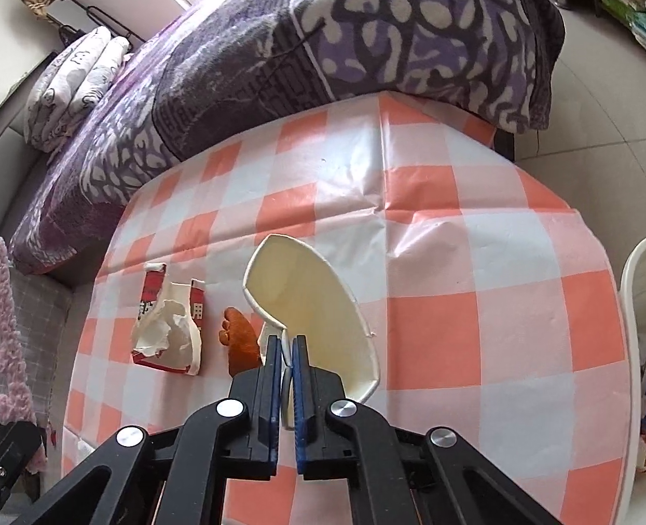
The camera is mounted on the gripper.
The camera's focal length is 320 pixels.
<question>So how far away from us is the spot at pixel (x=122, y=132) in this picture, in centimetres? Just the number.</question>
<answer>44.6</answer>
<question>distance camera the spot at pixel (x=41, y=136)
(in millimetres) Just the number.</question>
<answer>1130</answer>
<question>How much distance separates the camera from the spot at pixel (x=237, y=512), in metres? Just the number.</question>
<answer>0.176</answer>
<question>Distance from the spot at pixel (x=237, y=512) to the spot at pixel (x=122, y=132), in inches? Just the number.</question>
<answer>22.5</answer>
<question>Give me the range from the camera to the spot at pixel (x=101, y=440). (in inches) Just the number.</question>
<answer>10.6</answer>
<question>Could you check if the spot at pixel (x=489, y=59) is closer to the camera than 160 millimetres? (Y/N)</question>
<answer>N.</answer>
